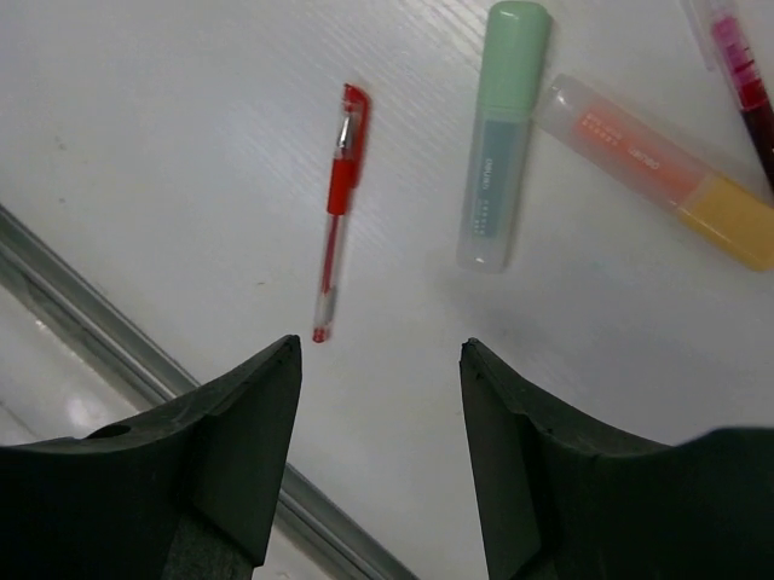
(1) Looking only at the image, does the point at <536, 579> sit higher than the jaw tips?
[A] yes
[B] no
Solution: [B] no
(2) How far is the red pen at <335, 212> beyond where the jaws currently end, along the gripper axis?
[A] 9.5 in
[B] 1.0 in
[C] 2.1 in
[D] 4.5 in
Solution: [D] 4.5 in
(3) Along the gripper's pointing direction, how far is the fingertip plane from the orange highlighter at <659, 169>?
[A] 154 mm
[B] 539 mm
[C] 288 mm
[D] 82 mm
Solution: [D] 82 mm
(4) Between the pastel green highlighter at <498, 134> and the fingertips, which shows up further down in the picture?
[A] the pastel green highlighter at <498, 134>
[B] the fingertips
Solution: [B] the fingertips
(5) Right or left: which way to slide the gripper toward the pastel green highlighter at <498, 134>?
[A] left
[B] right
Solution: [B] right
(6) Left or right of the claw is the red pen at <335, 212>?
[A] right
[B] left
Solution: [B] left
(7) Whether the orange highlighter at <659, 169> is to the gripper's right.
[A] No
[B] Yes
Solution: [B] Yes
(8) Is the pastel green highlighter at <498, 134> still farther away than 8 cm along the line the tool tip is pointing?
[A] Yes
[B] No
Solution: [A] Yes
